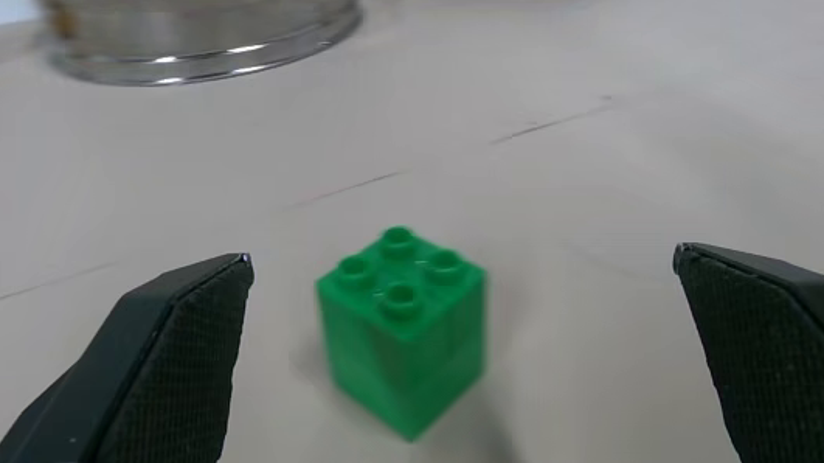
[request] Set the gripper width for the green cube: how wide is it? I need it in mm. Return JSON.
[reply] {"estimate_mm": 47}
[request] I want to know how far the green cube is from the camera. I need it in mm. Return JSON.
[reply] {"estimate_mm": 142}
